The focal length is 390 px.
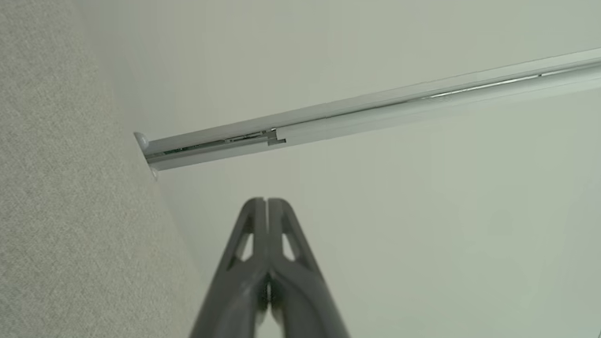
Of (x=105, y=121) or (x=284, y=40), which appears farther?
(x=284, y=40)

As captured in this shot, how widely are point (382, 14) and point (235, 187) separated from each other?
16.57 inches

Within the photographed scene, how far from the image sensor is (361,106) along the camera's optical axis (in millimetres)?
745

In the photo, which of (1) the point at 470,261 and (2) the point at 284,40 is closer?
(2) the point at 284,40

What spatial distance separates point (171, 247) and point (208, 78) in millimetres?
354

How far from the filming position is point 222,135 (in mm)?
746

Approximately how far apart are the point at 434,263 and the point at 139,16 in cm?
81.9

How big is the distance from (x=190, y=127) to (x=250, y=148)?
0.121 m

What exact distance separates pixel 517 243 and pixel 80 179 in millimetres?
947

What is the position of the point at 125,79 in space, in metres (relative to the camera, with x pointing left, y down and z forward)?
(0.311, -0.159, 0.674)

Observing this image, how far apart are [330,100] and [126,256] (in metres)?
0.501

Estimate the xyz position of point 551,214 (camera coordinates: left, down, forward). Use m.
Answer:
(-0.562, 0.103, 0.891)

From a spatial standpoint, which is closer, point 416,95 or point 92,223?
point 92,223

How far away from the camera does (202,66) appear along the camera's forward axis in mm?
677

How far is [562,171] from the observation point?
0.838 metres

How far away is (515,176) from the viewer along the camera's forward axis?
2.738 ft

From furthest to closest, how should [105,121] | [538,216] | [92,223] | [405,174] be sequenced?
[538,216] > [405,174] > [105,121] > [92,223]

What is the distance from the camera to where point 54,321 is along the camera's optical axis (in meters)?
0.211

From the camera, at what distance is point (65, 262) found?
23.5 centimetres

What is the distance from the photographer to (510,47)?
71.5cm

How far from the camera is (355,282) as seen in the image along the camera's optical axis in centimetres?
94.7

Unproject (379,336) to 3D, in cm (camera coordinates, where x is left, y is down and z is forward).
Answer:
(-21.5, 45.8, 105.0)

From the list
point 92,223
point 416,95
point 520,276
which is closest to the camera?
point 92,223
